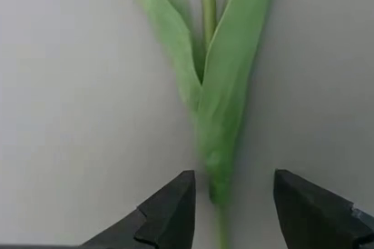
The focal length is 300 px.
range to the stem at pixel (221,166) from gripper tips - 11 mm.
